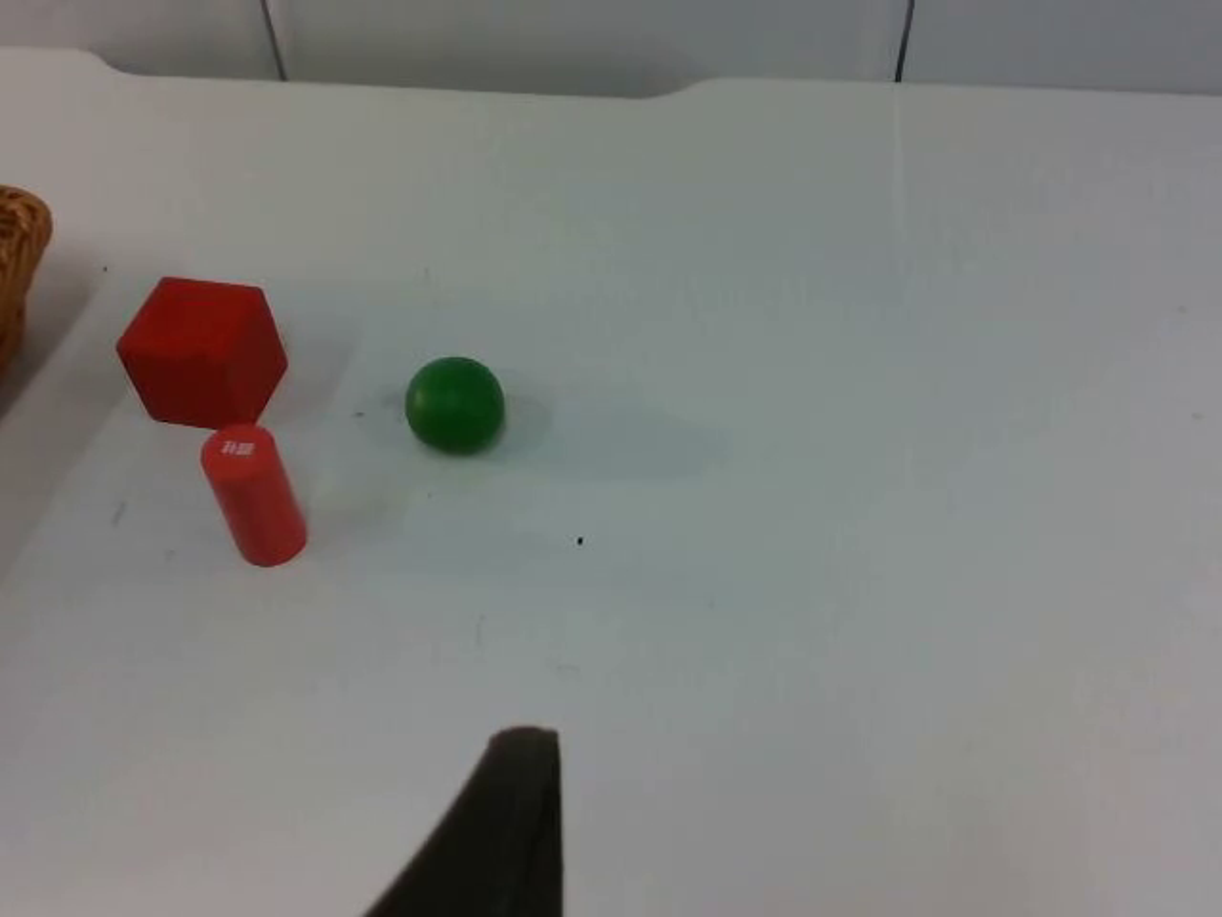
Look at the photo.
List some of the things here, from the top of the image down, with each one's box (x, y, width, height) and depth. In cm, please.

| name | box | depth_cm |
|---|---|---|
| red cube | [116, 277, 170, 151] | 50.7 |
| green ball | [405, 357, 99, 98] | 50.7 |
| red cylinder | [200, 424, 107, 143] | 45.0 |

